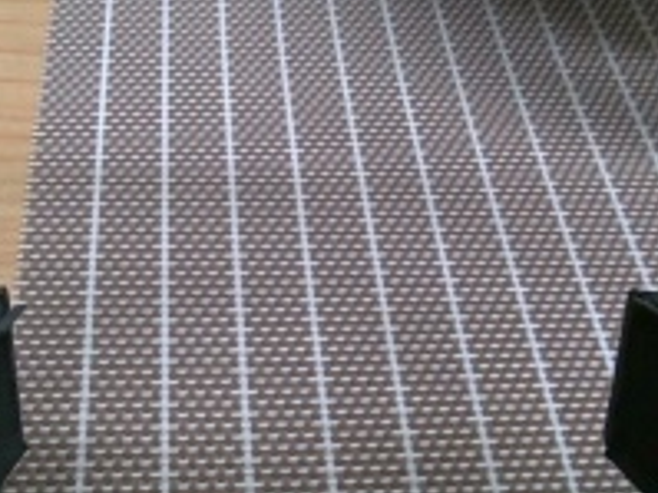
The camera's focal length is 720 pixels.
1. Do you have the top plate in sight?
No.
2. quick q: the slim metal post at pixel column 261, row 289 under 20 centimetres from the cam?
Not in this picture.
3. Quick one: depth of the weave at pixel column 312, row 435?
11.4 centimetres.
